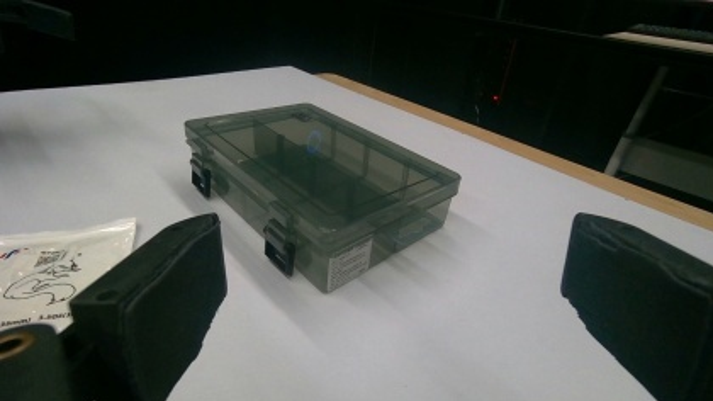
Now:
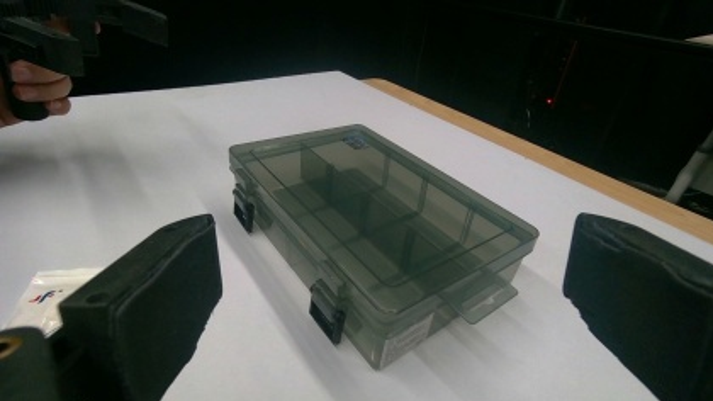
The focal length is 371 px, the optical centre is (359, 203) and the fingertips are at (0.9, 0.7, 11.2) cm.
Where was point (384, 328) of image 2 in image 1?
[327, 247]
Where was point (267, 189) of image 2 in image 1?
[223, 153]
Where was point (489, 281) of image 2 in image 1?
[418, 215]
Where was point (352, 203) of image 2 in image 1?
[303, 170]
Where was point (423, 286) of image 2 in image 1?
[359, 214]
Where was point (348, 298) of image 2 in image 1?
[296, 230]
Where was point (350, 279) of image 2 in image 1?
[297, 211]
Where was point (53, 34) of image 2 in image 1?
out of view
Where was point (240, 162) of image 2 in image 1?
[197, 134]
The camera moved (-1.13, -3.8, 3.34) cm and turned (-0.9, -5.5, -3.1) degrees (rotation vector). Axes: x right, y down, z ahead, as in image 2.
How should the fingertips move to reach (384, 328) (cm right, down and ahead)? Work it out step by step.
Same point in image 1: (327, 247)
Lens distortion: small
Without the rotation = (327, 247) rotated by (0.9, 5.5, 3.1) degrees = (361, 240)
Parallax in y = 240 − 328 = -88 px
Pixels from centre = 240 − 203 = 37 px
Depth = (focal length × move down − pixels from centre × move ahead) ÷ parallax = (371 × (-3.8) − 37 × 3.34) ÷ (-88) = (-1409.8 − 123.58) ÷ (-88) = -1533.38 ÷ (-88) = 17.4 cm
Right of the camera = (x − centre x) × depth ÷ focal length = (384 − 359) × 17.4 ÷ 371 = 1.2 cm
Down from the camera = (y − centre y) × depth ÷ focal length = (328 − 203) × 17.4 ÷ 371 = 5.9 cm
From the fingertips = (right, down, depth) − fingertips = (1.2, 5.9, 17.4) − (0.9, 0.7, 11.2) = (0.3, 5.2, 6.2) cm
Between the fingers? no
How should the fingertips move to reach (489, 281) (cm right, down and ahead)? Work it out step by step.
Same point in image 1: (418, 215)
Lens distortion: small
Without the rotation = (418, 215) rotated by (0.9, 5.5, 3.1) degrees = (455, 214)
Parallax in y = 214 − 281 = -67 px
Pixels from centre = 214 − 203 = 11 px
Depth = (focal length × move down − pixels from centre × move ahead) ÷ parallax = (371 × (-3.8) − 11 × 3.34) ÷ (-67) = (-1409.8 − 36.74) ÷ (-67) = -1446.54 ÷ (-67) = 21.6 cm
Right of the camera = (x − centre x) × depth ÷ focal length = (489 − 359) × 21.6 ÷ 371 = 7.6 cm
Down from the camera = (y − centre y) × depth ÷ focal length = (281 − 203) × 21.6 ÷ 371 = 4.5 cm
From the fingertips = (right, down, depth) − fingertips = (7.6, 4.5, 21.6) − (0.9, 0.7, 11.2) = (6.7, 3.8, 10.4) cm
Between the fingers? no
